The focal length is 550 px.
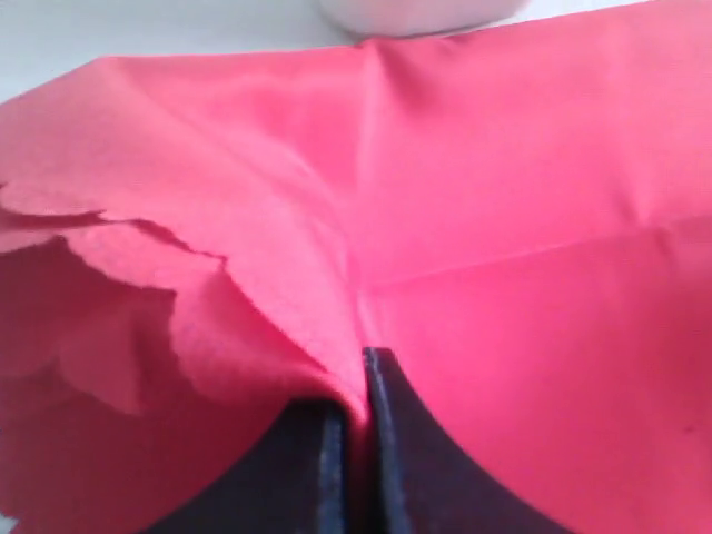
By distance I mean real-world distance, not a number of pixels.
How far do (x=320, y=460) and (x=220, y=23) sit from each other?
0.31 metres

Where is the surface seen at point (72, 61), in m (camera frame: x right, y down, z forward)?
(-0.153, -0.098, 0.301)

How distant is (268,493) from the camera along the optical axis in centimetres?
6.5

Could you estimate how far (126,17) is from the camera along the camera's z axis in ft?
1.03

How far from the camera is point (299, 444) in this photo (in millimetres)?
78

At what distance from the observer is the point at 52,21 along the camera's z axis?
30.4 cm

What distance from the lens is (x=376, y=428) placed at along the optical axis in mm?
85

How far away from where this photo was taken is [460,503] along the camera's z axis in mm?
64

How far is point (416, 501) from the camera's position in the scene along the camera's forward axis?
64 mm

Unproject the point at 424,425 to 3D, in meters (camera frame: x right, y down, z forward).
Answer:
(0.011, 0.028, 0.085)

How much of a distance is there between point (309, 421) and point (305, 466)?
0.49 inches

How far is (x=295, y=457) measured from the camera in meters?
0.07

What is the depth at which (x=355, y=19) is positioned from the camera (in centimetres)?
32.3

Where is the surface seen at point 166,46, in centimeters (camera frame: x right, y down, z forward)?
(-10.7, -11.2, 31.6)
